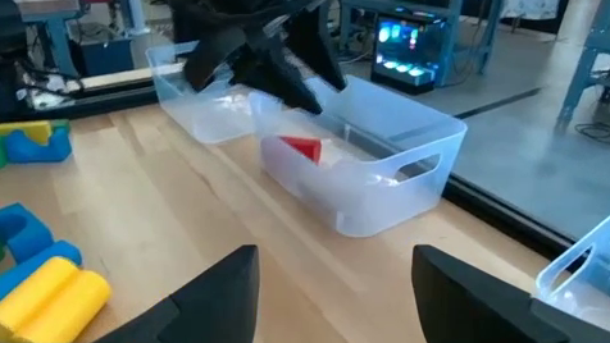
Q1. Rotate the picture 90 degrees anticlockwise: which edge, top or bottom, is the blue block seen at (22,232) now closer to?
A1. bottom

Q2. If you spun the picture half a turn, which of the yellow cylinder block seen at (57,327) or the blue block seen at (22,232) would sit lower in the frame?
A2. the blue block

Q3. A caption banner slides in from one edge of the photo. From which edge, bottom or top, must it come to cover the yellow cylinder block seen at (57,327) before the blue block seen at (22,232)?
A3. bottom

